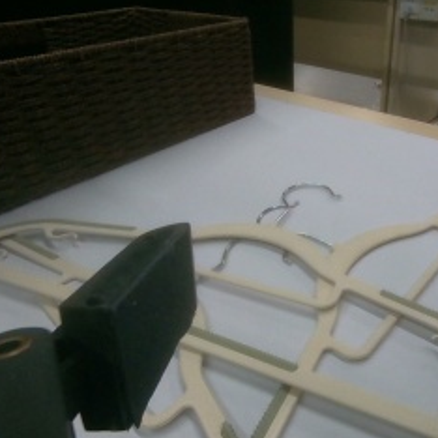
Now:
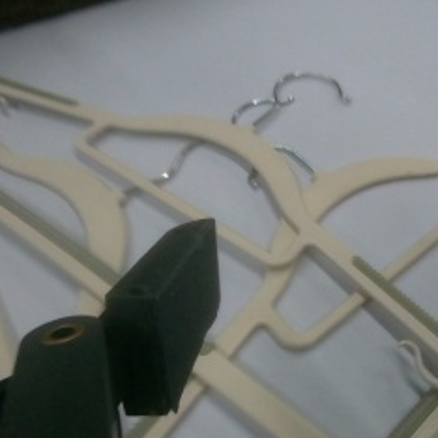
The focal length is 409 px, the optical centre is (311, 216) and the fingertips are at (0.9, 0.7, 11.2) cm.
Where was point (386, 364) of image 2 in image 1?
[427, 358]
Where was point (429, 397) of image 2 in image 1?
out of view
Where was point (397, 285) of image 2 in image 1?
[418, 304]
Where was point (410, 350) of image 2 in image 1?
out of view
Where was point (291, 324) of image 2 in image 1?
[348, 345]
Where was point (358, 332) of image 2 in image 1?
[399, 341]
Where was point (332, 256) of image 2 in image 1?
[365, 294]
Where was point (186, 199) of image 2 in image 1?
[240, 276]
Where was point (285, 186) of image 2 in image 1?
[313, 256]
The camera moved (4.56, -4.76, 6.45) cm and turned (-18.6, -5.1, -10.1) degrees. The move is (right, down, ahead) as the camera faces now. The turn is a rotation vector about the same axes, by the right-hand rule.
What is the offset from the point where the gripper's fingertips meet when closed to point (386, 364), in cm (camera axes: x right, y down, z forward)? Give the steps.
In image 1: (427, 358)
Lens distortion: small
Without the rotation = (427, 358) rotated by (18.6, 5.1, 10.1) degrees = (444, 243)
Shift in y = 243 - 364 = -121 px
Pixels from centre = 243 - 216 = 27 px
Depth = (focal length · move down - pixels from centre · move ahead) / shift = (409 · (-4.76) - 27 · 6.45) / (-121) = (-1946.84 - 174.15) / (-121) = -2120.99 / (-121) = 17.5 cm
Right of the camera = (x - centre x) · depth / focal length = (386 - 311) · 17.5 / 409 = 3.2 cm
Down from the camera = (y - centre y) · depth / focal length = (364 - 216) · 17.5 / 409 = 6.3 cm
Offset = (right, down, depth) - fingertips = (3.2, 6.3, 17.5) - (0.9, 0.7, 11.2) = (2.3, 5.6, 6.3) cm
Between the fingers? no
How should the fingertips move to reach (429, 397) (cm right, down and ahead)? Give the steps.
In image 1: out of view, so can't triangulate
Depth by eye ≈ 16.5 cm
Right of the camera = (x - centre x) · depth / focal length = (429 - 311) · 16.5 / 409 = 4.8 cm
Down from the camera = (y - centre y) · depth / focal length = (397 - 216) · 16.5 / 409 = 7.3 cm
Offset = (right, down, depth) - fingertips = (4.8, 7.3, 16.5) - (0.9, 0.7, 11.2) = (3.9, 6.6, 5.3) cm
Between the fingers? no
